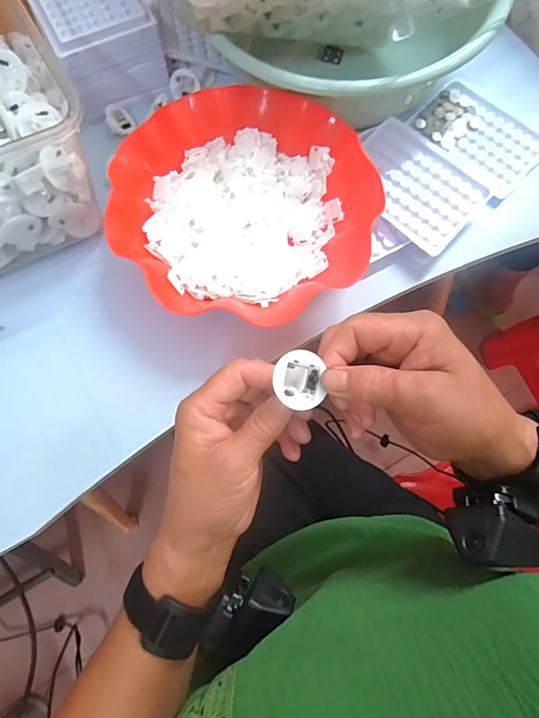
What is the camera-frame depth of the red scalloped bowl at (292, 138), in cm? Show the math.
Edges: (105, 208), (384, 208)
True span across the view ~ 25.0 cm
Span in pixels = 384 - 105 = 279 px
Focal length ~ 420 px
Depth = focal length * true span / span in pixels = 420 * 25.0 / 279 = 37.6 cm
